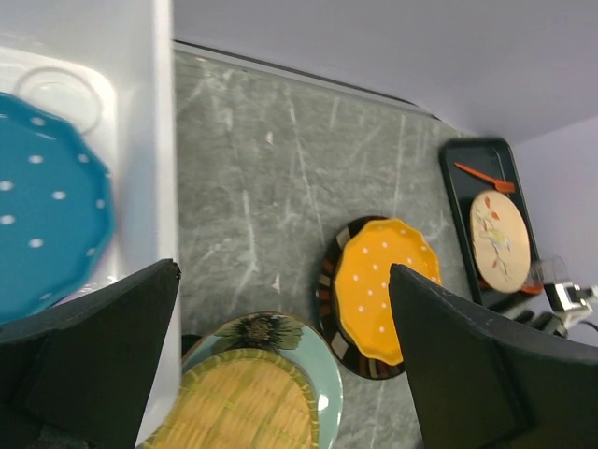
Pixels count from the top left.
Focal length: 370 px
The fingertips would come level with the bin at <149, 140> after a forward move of 0.134 m.
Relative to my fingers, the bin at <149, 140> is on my left.
